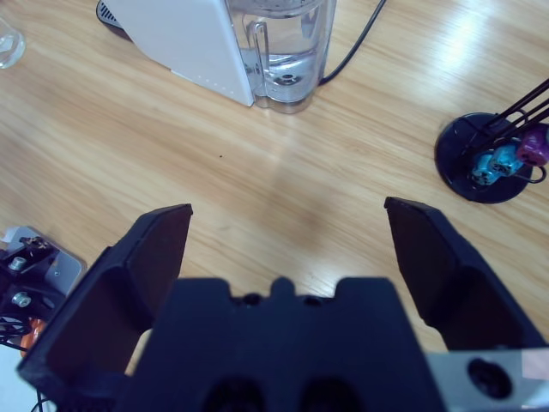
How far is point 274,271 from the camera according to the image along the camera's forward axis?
0.976 ft

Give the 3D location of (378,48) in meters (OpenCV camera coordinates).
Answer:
(0.127, -0.221, 0.331)

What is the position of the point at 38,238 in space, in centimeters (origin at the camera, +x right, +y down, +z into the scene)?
(-29.6, 2.5, 30.3)

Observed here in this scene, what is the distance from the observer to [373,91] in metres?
0.323

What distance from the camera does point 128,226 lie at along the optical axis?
0.315 metres

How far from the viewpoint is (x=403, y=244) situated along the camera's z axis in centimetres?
10.4

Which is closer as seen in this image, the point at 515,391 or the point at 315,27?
the point at 515,391

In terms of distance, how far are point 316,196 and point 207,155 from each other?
0.148 meters

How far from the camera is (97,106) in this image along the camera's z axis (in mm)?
345

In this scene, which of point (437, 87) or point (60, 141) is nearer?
point (437, 87)

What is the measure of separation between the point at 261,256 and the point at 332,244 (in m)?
0.085

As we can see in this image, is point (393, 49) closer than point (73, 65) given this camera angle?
Yes

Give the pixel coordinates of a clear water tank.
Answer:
[284, 51]

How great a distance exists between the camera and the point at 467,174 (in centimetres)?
27.9

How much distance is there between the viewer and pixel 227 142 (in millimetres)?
325

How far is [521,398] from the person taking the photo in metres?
0.041

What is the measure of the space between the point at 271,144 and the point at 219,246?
142mm

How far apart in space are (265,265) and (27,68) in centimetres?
46.3
